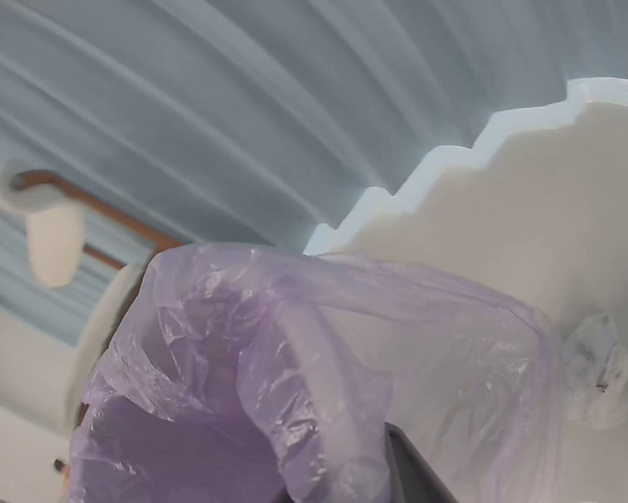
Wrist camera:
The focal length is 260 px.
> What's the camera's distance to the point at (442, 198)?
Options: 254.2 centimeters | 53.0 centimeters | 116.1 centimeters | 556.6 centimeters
53.0 centimeters
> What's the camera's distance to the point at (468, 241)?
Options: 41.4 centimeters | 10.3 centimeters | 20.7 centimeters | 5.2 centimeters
41.4 centimeters
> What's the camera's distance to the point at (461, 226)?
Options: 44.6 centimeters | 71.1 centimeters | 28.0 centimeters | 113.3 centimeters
44.6 centimeters
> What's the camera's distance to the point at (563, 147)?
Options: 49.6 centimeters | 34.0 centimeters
34.0 centimeters
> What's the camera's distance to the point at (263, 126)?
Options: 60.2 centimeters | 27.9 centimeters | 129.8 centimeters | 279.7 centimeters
60.2 centimeters
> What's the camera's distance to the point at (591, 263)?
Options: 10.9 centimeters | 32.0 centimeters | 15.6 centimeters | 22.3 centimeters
22.3 centimeters
